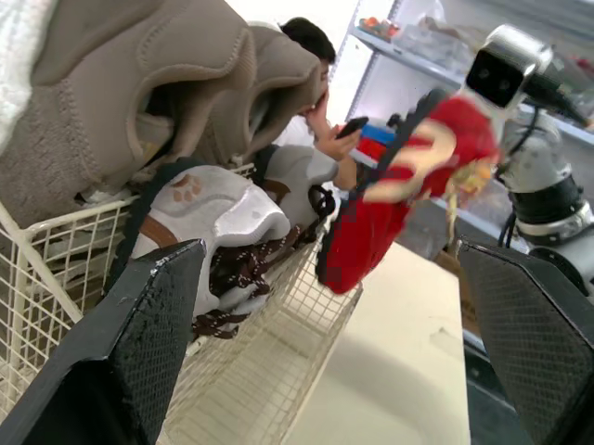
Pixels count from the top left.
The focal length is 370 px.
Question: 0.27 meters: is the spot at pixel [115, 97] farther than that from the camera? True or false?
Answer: false

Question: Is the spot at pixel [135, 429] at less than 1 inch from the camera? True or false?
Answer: false

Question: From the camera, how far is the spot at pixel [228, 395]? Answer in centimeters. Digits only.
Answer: 33.0

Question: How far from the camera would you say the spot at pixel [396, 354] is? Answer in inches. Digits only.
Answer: 19.0

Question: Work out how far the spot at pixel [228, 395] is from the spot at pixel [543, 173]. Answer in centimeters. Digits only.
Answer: 35.7

